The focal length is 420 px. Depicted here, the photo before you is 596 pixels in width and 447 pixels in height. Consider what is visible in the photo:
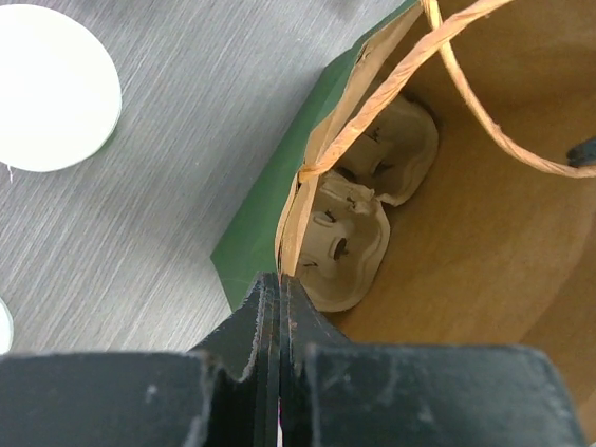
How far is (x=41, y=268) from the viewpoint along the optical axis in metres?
0.332

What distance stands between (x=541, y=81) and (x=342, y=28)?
0.678ft

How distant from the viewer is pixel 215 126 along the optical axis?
1.190 ft

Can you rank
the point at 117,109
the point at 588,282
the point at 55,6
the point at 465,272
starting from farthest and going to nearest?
the point at 55,6
the point at 465,272
the point at 117,109
the point at 588,282

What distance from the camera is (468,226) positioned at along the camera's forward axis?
0.285 meters

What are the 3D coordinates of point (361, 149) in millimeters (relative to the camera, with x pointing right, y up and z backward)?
(58, 67, -379)

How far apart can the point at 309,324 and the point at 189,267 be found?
28.9cm

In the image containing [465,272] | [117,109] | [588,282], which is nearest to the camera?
[588,282]

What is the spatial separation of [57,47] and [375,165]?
0.864 ft

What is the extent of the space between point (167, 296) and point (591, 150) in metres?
0.325

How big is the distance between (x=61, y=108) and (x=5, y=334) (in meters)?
0.203

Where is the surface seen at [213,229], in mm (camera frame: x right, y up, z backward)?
(-75, -6, -369)

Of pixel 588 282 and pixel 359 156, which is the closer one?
pixel 588 282

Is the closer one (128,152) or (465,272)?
(465,272)

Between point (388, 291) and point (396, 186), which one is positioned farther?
point (396, 186)

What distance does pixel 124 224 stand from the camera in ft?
1.140

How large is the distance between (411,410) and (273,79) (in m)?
0.373

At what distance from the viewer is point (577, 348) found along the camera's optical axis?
0.183m

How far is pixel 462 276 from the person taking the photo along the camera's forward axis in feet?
0.877

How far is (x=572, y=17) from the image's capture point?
0.193m

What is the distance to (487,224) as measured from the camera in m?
0.270

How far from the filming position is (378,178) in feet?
1.247

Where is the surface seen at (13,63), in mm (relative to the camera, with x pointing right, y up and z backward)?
(-154, 86, -219)
